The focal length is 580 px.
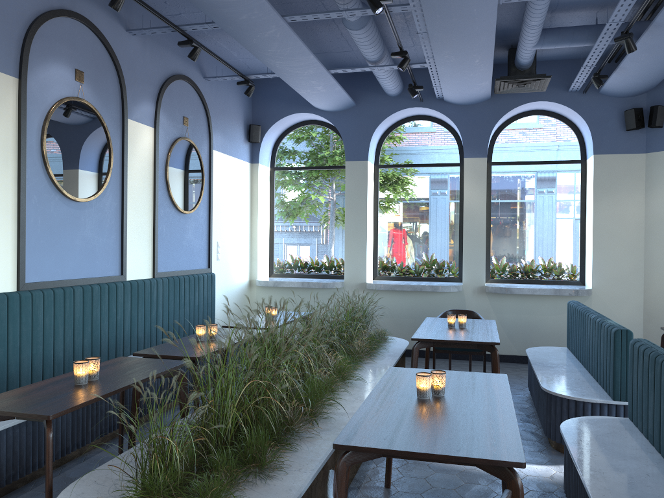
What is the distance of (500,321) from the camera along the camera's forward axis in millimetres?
7520

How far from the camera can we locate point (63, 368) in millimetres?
4524

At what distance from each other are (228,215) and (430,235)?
9.37ft

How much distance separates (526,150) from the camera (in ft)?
25.9

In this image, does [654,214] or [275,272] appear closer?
[654,214]

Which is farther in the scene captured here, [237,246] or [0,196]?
[237,246]

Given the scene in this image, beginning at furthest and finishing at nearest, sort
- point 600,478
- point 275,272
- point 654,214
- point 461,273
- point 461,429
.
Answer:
point 275,272 → point 461,273 → point 654,214 → point 600,478 → point 461,429

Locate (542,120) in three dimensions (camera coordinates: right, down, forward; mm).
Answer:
(2874, -1758, 7855)

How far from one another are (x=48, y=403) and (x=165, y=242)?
354 cm

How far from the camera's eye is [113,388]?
9.77ft

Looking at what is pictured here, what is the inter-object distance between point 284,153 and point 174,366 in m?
5.68

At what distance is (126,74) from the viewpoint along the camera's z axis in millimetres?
5394

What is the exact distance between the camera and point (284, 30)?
517 cm

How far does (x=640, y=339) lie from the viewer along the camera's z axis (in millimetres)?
3528

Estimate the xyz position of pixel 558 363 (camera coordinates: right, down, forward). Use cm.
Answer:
(207, 104, 525)

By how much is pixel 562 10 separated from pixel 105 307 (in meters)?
5.26

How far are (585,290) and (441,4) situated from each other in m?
4.18

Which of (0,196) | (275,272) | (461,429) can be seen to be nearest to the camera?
(461,429)

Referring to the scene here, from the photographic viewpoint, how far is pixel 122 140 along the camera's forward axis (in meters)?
5.34

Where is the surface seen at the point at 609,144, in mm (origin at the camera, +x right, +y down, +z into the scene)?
(3472, -1308, 7185)

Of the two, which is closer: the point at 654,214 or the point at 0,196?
the point at 0,196

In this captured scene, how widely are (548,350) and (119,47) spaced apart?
5.12m

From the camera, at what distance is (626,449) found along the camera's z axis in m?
3.03
